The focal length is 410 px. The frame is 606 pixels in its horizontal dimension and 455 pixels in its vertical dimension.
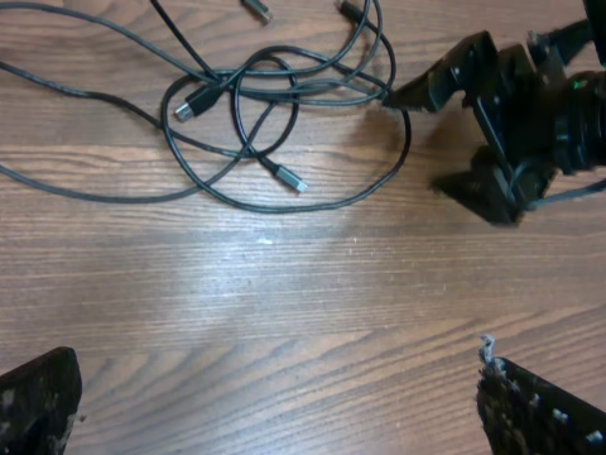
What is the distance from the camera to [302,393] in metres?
0.334

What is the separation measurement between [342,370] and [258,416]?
7.8 cm

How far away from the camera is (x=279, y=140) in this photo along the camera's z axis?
353mm

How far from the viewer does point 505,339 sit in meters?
0.395

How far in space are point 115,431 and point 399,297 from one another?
25.1 cm

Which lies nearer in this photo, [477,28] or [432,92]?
[432,92]

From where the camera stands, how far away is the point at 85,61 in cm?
31.6

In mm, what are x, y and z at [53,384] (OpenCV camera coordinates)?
(-52, 33, 82)

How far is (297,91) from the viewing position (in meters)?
0.362

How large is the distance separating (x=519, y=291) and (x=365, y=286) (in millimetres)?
163

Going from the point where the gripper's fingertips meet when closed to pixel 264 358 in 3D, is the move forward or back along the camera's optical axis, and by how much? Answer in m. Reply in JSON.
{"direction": "forward", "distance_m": 0.233}

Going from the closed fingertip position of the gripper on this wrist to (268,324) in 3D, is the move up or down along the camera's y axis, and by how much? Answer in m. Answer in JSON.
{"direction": "down", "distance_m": 0.045}

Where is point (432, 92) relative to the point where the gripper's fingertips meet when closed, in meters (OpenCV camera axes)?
(0.092, -0.124, 0.184)

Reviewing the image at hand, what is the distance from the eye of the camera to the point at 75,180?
30.3cm

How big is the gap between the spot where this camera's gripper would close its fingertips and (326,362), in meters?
0.261

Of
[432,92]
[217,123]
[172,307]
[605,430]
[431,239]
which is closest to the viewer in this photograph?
[605,430]

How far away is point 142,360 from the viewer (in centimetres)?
30.2

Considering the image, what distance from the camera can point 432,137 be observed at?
399 mm

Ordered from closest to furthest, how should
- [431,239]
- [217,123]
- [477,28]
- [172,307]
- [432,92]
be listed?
1. [432,92]
2. [172,307]
3. [217,123]
4. [431,239]
5. [477,28]

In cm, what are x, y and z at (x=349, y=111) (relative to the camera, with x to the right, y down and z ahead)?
(4.2, -10.6, 37.7)

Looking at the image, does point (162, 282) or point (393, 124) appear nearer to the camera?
point (162, 282)

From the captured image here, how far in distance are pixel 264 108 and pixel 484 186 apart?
0.188m

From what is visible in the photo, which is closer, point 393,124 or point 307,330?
point 307,330

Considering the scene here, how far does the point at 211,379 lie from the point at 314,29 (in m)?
0.317

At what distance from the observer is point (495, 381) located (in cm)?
9.1

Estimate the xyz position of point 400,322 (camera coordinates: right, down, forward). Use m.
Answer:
(0.086, 0.084, 0.366)

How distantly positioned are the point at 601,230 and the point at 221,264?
401 mm
